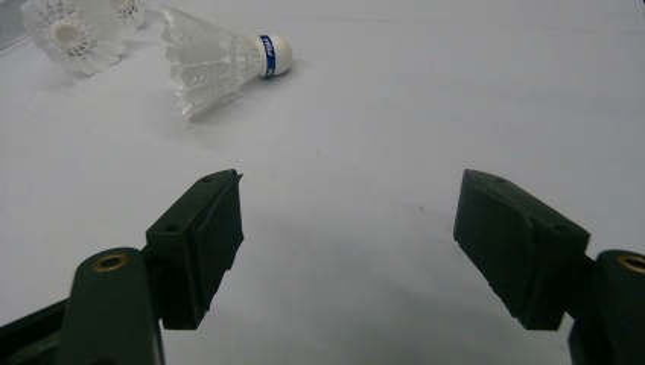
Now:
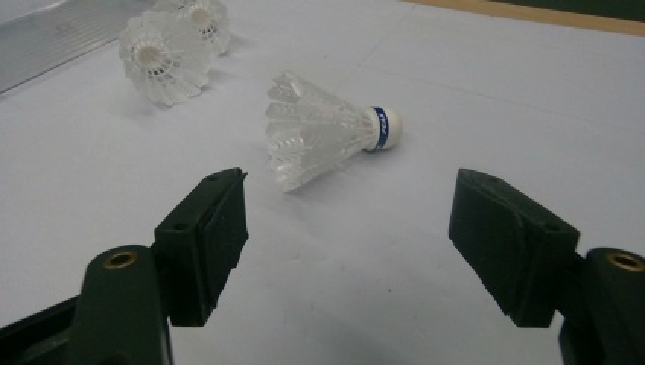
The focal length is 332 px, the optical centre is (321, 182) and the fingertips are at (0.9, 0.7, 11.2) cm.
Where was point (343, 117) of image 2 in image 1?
[232, 47]
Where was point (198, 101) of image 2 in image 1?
[117, 67]
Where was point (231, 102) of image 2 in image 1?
[147, 63]
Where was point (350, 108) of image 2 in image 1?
[237, 38]
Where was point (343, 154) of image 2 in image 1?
[238, 81]
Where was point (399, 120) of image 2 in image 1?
[286, 45]
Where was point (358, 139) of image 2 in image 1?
[249, 65]
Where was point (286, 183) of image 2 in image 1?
[189, 113]
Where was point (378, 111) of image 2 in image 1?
[262, 37]
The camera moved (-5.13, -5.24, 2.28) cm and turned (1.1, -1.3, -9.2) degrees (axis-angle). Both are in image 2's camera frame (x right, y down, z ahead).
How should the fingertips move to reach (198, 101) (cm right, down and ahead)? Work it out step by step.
Same point in image 1: (117, 67)
Lens distortion: small
With the camera's turn undone = (117, 67) rotated by (-1.1, 1.3, 9.2) degrees = (149, 46)
Shift in y = 46 - 101 = -55 px
Pixels from centre = 46 - 182 = -136 px
Depth = (focal length · move down - pixels from centre · move ahead) / shift = (332 · (-5.24) - (-136) · 2.28) / (-55) = (-1739.68 - (-310.08)) / (-55) = -1429.6 / (-55) = 26.0 cm
Right of the camera = (x - centre x) · depth / focal length = (198 - 321) · 26.0 / 332 = -9.6 cm
Down from the camera = (y - centre y) · depth / focal length = (101 - 182) · 26.0 / 332 = -6.3 cm
Offset = (right, down, depth) - fingertips = (-9.6, -6.3, 26.0) - (0.9, 0.7, 11.2) = (-10.5, -7.0, 14.8) cm
Would the fingertips close on that exact spot? no
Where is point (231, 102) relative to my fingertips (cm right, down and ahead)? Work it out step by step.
Same point in image 1: (147, 63)
Lens distortion: small
With the camera's turn undone = (147, 63) rotated by (-1.1, 1.3, 9.2) degrees = (178, 46)
Shift in y = 46 - 102 = -56 px
Pixels from centre = 46 - 182 = -136 px
Depth = (focal length · move down - pixels from centre · move ahead) / shift = (332 · (-5.24) - (-136) · 2.28) / (-56) = (-1739.68 - (-310.08)) / (-56) = -1429.6 / (-56) = 25.5 cm
Right of the camera = (x - centre x) · depth / focal length = (231 - 321) · 25.5 / 332 = -6.9 cm
Down from the camera = (y - centre y) · depth / focal length = (102 - 182) · 25.5 / 332 = -6.1 cm
Offset = (right, down, depth) - fingertips = (-6.9, -6.1, 25.5) - (0.9, 0.7, 11.2) = (-7.8, -6.8, 14.3) cm
Would the fingertips close on that exact spot? no
